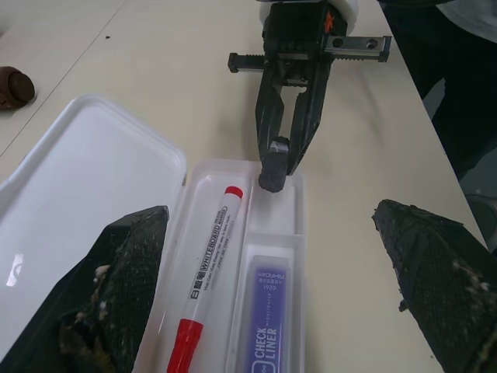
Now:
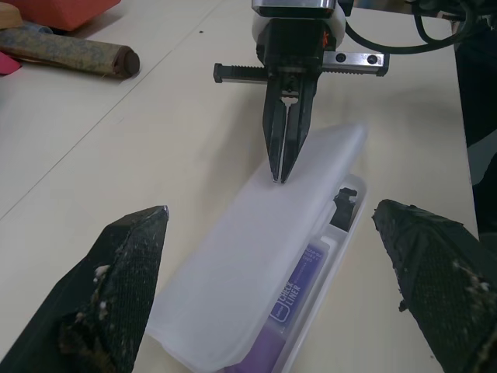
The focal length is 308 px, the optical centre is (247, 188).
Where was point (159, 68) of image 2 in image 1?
[61, 88]
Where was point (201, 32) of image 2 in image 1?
[107, 37]
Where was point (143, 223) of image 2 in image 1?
on the gripper
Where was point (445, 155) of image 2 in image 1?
[400, 128]
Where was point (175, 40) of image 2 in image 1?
[76, 51]
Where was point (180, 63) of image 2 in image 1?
[86, 77]
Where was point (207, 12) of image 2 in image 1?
[111, 15]
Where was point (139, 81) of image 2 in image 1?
[39, 107]
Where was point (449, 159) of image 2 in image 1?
[405, 132]
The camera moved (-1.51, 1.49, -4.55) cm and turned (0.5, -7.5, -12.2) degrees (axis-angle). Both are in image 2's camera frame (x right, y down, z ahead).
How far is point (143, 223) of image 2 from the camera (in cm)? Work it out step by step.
In image 1: it moves with the camera, so can't triangulate
Estimated depth ≈ 8.0 cm
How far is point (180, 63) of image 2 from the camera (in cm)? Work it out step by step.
In image 1: (86, 77)
Lens distortion: small
Corrected for the turn = (86, 77) rotated by (-0.5, 7.5, 12.2) degrees = (159, 60)
Disparity in x = 159 − 180 = -21 px
Pixels from centre = 159 − 247 = -88 px
Depth = (focal length × move right − pixels from centre × move ahead) ÷ disparity = (308 × (-1.51) − (-88) × (-4.55)) ÷ (-21) = (-465.08 − 400.4) ÷ (-21) = -865.48 ÷ (-21) = 41.2 cm
